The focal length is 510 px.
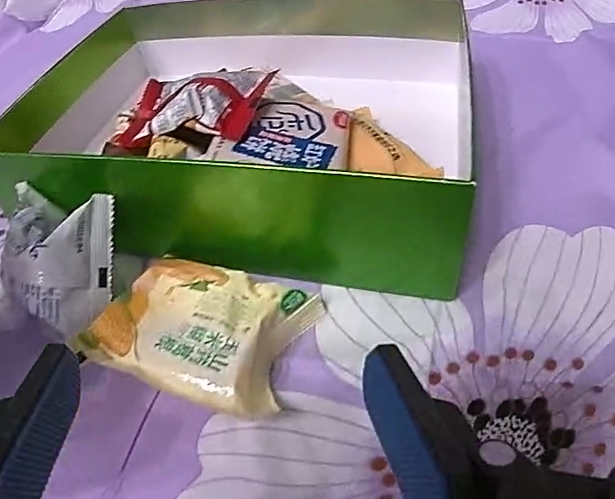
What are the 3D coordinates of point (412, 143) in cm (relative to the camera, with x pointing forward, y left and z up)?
(31.0, -6.7, 6.6)

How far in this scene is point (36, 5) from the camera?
21.08 inches

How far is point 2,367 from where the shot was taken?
0.215m

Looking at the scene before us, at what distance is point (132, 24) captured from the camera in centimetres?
36.8

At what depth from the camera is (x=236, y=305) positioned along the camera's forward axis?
0.209 meters

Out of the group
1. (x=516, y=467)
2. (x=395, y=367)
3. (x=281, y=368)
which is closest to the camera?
(x=516, y=467)

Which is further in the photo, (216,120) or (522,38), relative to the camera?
(522,38)

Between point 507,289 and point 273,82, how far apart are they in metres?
0.200

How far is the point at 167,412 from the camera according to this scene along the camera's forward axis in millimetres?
198

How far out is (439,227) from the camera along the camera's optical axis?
19.5cm

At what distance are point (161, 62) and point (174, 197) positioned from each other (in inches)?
8.97

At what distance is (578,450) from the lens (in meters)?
0.169

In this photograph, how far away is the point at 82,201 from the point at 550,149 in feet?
0.912

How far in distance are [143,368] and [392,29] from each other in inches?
10.90

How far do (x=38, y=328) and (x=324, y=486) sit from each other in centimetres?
16.5

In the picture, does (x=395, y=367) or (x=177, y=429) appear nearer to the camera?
(x=395, y=367)

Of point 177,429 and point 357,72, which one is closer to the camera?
point 177,429

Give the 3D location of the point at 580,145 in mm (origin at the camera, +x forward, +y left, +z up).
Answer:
(288, -180, 63)

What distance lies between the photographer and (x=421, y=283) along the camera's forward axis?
22.2cm

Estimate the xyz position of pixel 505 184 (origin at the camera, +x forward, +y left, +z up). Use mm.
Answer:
(275, -116, 36)

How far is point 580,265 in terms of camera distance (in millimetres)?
229

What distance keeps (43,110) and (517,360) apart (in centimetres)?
31.4

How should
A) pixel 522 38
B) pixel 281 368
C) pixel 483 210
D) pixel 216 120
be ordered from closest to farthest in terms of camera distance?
pixel 281 368 → pixel 216 120 → pixel 483 210 → pixel 522 38
